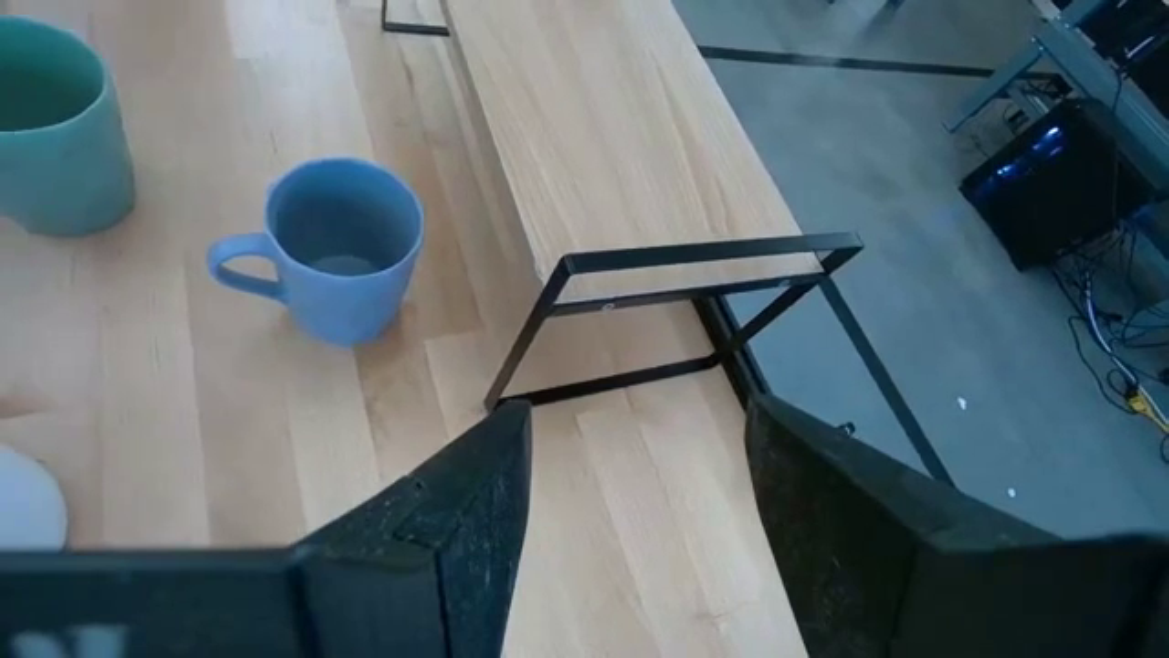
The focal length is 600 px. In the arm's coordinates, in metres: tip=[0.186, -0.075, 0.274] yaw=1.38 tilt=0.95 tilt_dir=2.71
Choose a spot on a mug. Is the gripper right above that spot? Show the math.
Mug: at (338, 240)
Where the gripper would land: (443, 613)
Error right in the picture ≈ -0.102 m
Error up in the picture ≈ 0.224 m
Picture right, in the arm's axes = (cos(yaw), sin(yaw)) = (cos(1.38), sin(1.38)) = (0.190, 0.982)
Picture up, in the arm's axes = (-sin(yaw), cos(yaw)) = (-0.982, 0.190)
Move = error right · picture right + error up · picture up = -0.102 · (0.190, 0.982) + 0.224 · (-0.982, 0.190) = (-0.239, -0.058) m
New position = tip + move = (0.186, -0.075) + (-0.239, -0.058) = (-0.053, -0.133) m
Distance to move = √((-0.239)² + (-0.058)²) = 0.246 m
Lined up (within 0.02 m)? 0.246 ≥ 0.02, so no
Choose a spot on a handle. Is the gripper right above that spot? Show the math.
Handle: at (238, 245)
Where the gripper would land: (443, 613)
Error right in the picture ≈ -0.142 m
Error up in the picture ≈ 0.167 m
Picture right, in the arm's axes = (cos(yaw), sin(yaw)) = (cos(1.38), sin(1.38)) = (0.190, 0.982)
Picture up, in the arm's axes = (-sin(yaw), cos(yaw)) = (-0.982, 0.190)
Move = error right · picture right + error up · picture up = -0.142 · (0.190, 0.982) + 0.167 · (-0.982, 0.190) = (-0.191, -0.108) m
New position = tip + move = (0.186, -0.075) + (-0.191, -0.108) = (-0.005, -0.183) m
Distance to move = √((-0.191)² + (-0.108)²) = 0.219 m
Lined up (within 0.02 m)? 0.219 ≥ 0.02, so no
